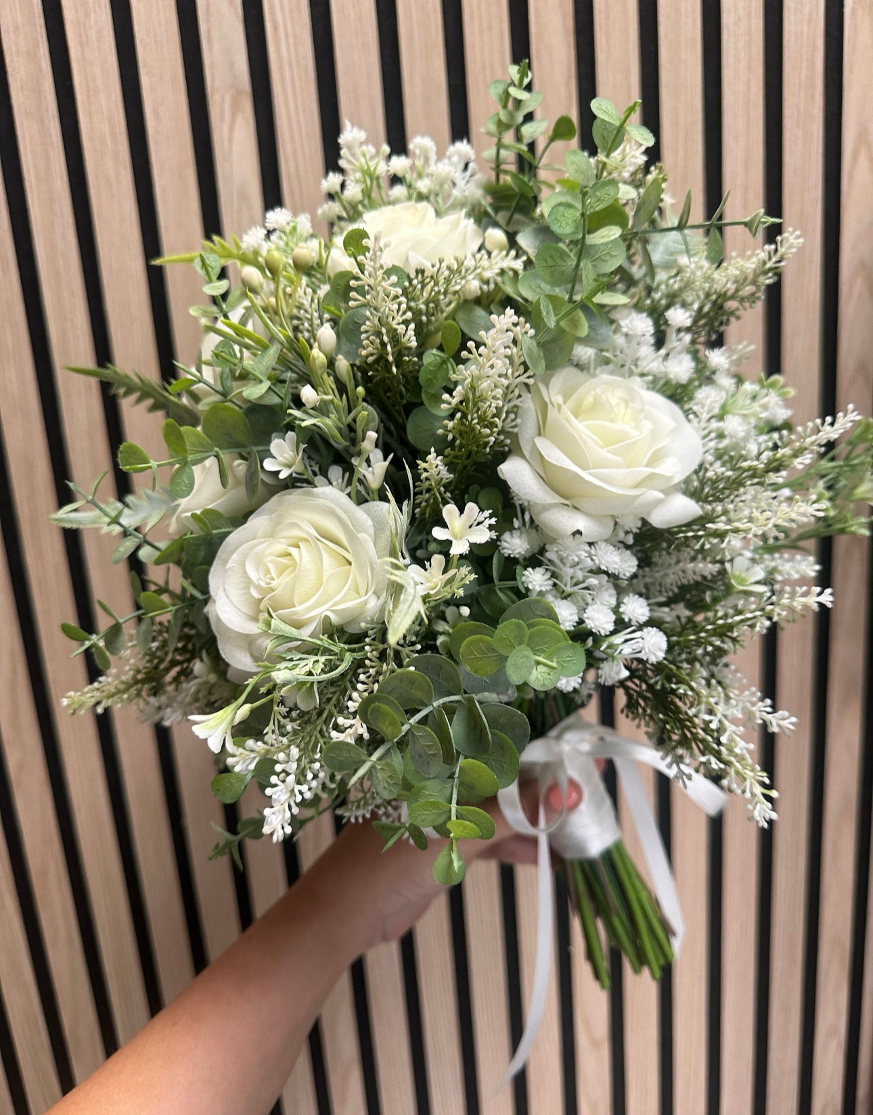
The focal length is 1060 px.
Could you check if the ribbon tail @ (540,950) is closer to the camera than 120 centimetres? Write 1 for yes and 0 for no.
1
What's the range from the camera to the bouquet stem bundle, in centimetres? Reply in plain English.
The bouquet stem bundle sits 50.8 centimetres from the camera.
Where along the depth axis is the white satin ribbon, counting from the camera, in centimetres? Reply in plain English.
The distance between the camera and the white satin ribbon comes out to 50.1 centimetres.
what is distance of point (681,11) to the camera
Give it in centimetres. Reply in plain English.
In this image, the depth of point (681,11) is roughly 51.7 centimetres.
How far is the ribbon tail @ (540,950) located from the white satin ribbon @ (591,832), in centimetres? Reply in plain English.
The estimated distance from the white satin ribbon @ (591,832) to the ribbon tail @ (540,950) is 6.4 centimetres.
